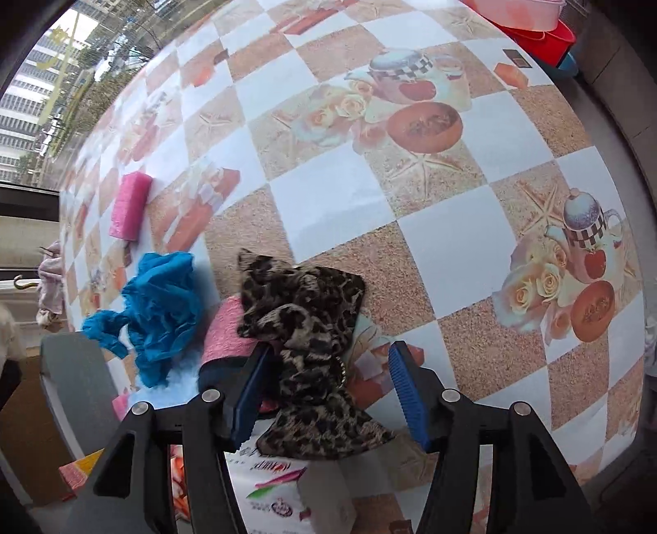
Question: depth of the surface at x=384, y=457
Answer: 0.146 meters

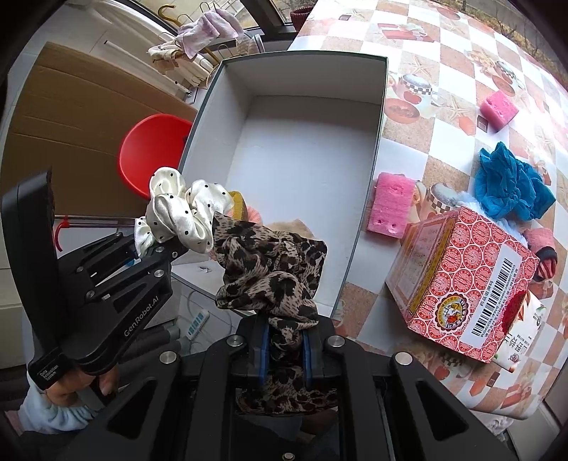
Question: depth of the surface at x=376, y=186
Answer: 0.229 meters

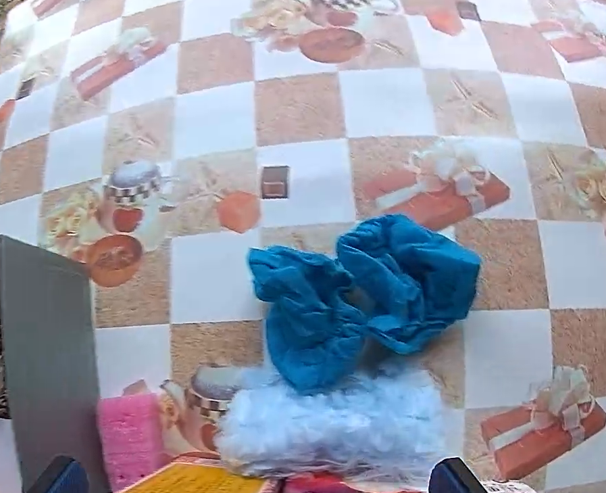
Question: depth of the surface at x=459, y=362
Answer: 0.249 meters

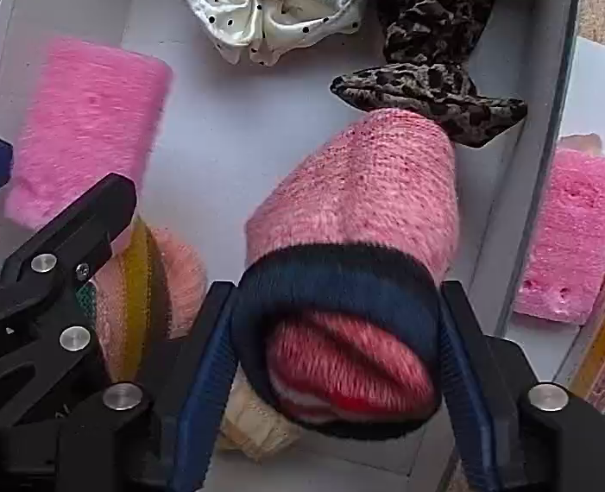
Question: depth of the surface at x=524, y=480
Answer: 0.066 meters

